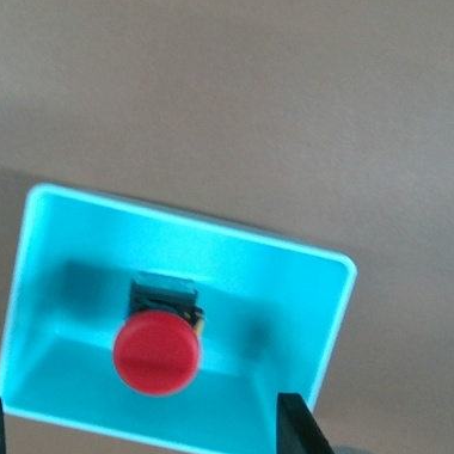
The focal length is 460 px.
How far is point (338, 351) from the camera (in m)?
0.28
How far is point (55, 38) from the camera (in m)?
0.24
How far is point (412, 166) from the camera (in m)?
0.26
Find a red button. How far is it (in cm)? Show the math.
Location: (157, 350)
Endpoints: (114, 353), (200, 353)
Apparent span = 200 − 114 = 86 px
Physical span ≈ 3.6 cm
Depth = focal length × physical span / apparent span = 460 × 3.6 / 86 = 19.3 cm
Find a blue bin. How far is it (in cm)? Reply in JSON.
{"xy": [272, 294], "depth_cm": 27.0}
